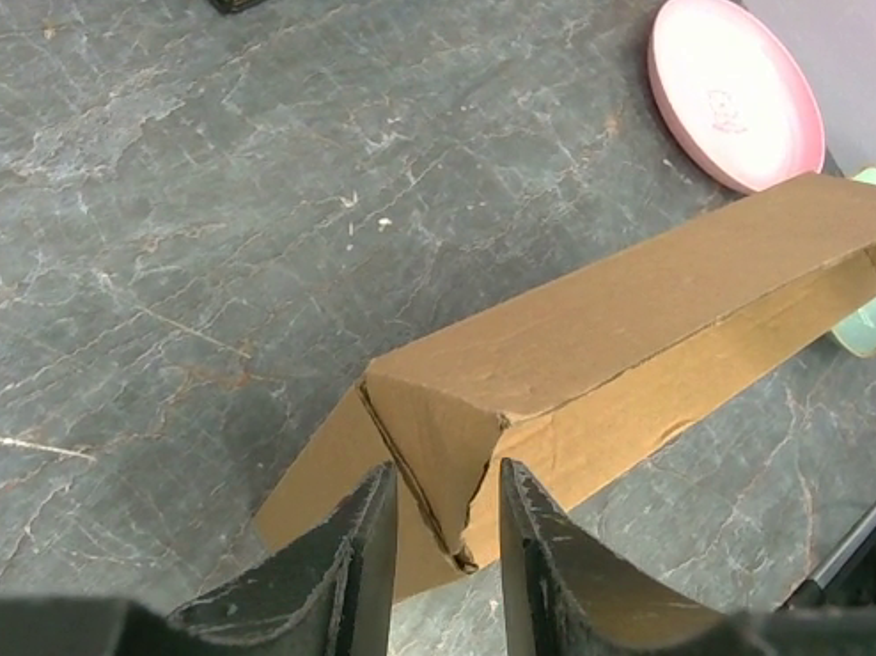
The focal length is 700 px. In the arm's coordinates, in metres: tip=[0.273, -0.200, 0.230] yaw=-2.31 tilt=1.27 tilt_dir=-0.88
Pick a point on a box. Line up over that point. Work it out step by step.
Box: pixel (573, 378)
Where the gripper would land: (260, 570)
Offset right in the image: about 0.035 m
Offset up in the image: about 0.027 m
Image right, in the arm's axes = (cos(yaw), sin(yaw)) = (cos(-2.31), sin(-2.31)) = (-0.674, -0.739)
Image up, in the arm's axes = (-sin(yaw), cos(yaw)) = (0.739, -0.674)
Move = offset right * image right + offset up * image up = 0.035 * (-0.674, -0.739) + 0.027 * (0.739, -0.674) = (-0.004, -0.044) m
Target = tip + move = (0.273, -0.200) + (-0.004, -0.044) = (0.269, -0.244) m
Length of the move = sqrt((-0.004)^2 + (-0.044)^2) = 0.044 m
Lined up already (within 0.02 m)? 0.044 >= 0.02, so no
